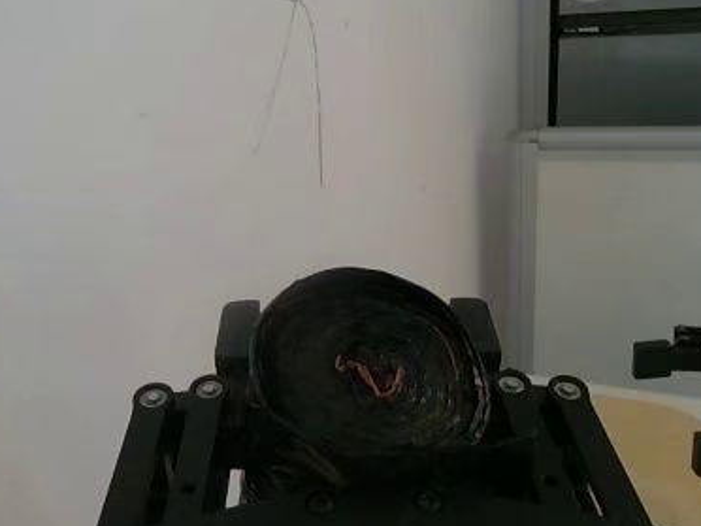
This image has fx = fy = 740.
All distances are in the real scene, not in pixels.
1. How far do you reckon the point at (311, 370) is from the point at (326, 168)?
13.6 inches
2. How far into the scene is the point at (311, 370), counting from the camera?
5.8 inches
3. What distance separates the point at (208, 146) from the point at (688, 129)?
27.5 inches
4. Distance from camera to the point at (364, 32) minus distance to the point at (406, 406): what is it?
15.2 inches
